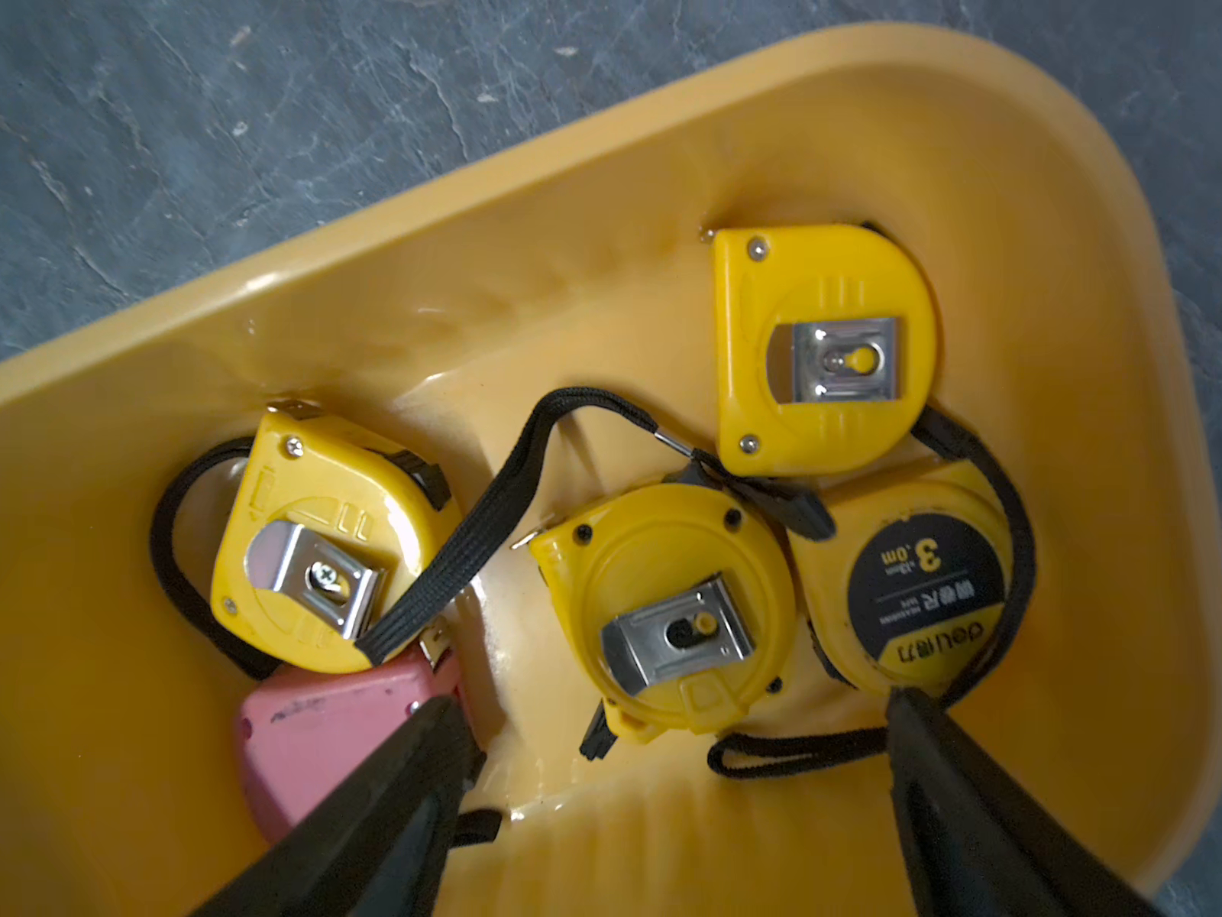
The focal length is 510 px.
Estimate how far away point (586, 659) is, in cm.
12.9
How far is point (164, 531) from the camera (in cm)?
14.0
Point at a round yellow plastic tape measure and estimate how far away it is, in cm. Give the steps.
Pixel: (903, 584)
Edge pixels: (808, 609), (1011, 556)
Size in pixels = sqrt((1011 - 808)^2 + (609 - 556)^2) = 210 px
True size: about 5.2 cm
Distance = focal length * true size / size in pixels = 510 * 5.2 / 210 = 12.6 cm
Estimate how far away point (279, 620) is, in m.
0.131
